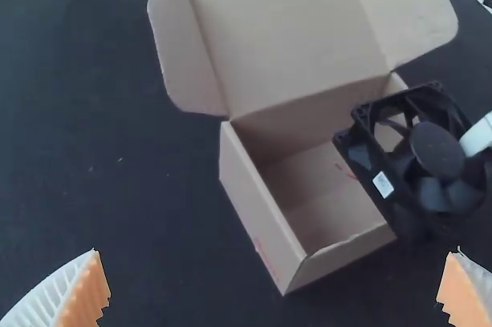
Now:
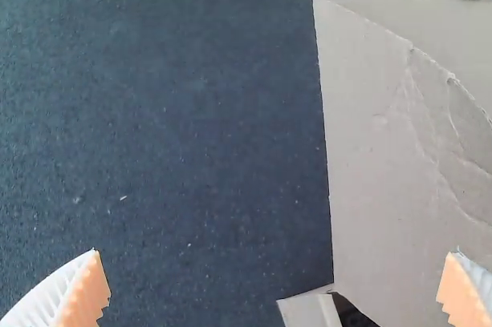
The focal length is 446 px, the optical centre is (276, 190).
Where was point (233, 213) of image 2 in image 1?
[191, 151]
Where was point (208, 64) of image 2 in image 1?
[156, 77]
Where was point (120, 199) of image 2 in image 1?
[119, 160]
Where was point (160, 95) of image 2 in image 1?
[131, 100]
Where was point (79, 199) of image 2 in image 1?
[92, 167]
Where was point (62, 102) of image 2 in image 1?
[68, 119]
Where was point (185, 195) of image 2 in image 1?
[159, 148]
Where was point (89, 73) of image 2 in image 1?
[82, 100]
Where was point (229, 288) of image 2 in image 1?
[199, 193]
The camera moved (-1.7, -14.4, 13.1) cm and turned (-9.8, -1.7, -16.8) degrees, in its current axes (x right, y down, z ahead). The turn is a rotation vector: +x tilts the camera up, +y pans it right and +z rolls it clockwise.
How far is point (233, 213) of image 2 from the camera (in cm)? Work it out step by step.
In image 1: (191, 151)
Lens distortion: small
With the camera's turn undone = (191, 151) rotated by (9.8, 1.7, 16.8) degrees = (228, 52)
Parallax in y = 52 − 213 = -161 px
Pixels from centre = 52 − 190 = -138 px
Depth = (focal length × move down − pixels from centre × move ahead) ÷ parallax = (446 × (-14.4) − (-138) × 13.1) ÷ (-161) = (-6422.4 − (-1807.8)) ÷ (-161) = -4614.6 ÷ (-161) = 28.7 cm
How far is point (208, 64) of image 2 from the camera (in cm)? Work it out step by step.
In image 1: (156, 77)
Lens distortion: too large to triangulate
Depth ≈ 30.7 cm
